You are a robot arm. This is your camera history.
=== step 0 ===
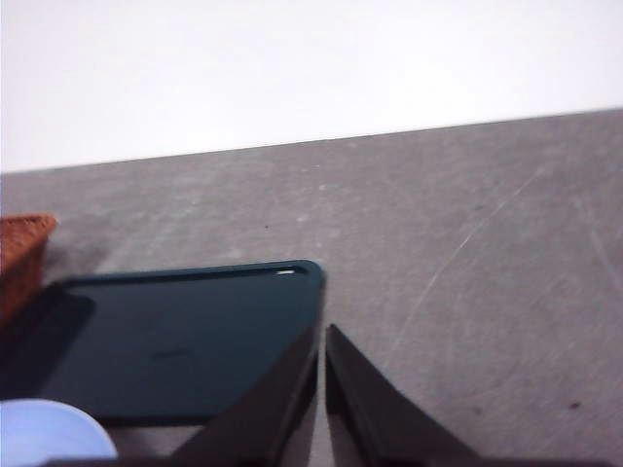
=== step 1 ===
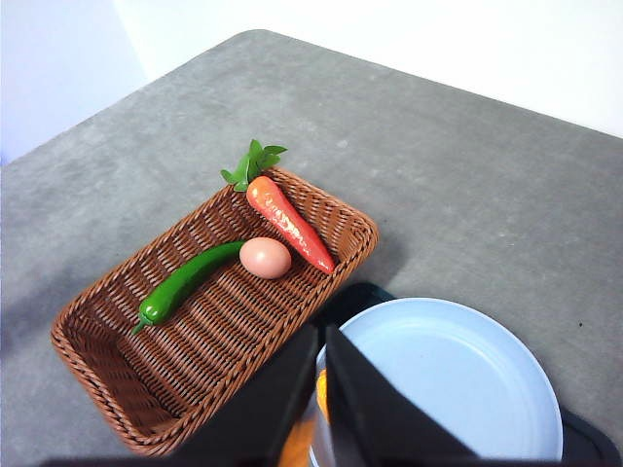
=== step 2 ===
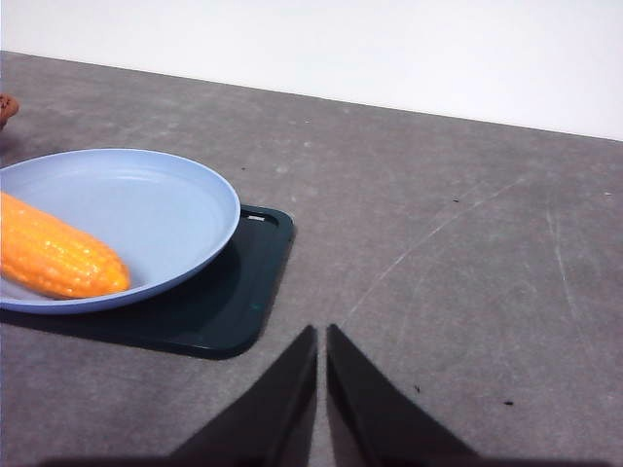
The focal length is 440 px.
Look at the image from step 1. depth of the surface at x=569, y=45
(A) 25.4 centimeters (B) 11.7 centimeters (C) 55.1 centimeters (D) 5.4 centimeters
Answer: C
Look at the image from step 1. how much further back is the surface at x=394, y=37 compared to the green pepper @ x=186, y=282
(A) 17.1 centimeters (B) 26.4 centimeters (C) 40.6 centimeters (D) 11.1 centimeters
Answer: B
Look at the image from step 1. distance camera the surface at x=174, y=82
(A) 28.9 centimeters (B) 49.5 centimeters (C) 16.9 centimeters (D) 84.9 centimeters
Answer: D
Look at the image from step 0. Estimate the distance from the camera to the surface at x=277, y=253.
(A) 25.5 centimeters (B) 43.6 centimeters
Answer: B
